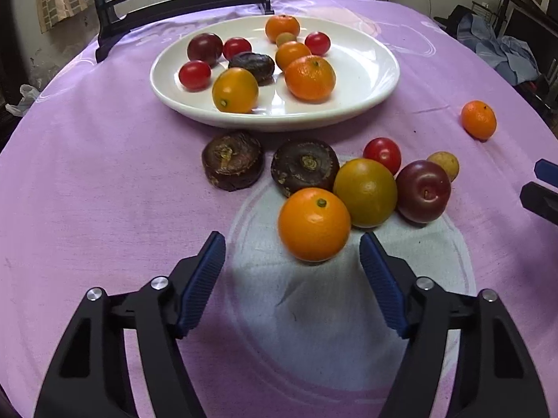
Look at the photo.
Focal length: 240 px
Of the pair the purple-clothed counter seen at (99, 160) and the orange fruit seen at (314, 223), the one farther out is the purple-clothed counter.
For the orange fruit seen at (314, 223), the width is 35mm.
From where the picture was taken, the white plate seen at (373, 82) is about 220mm away.
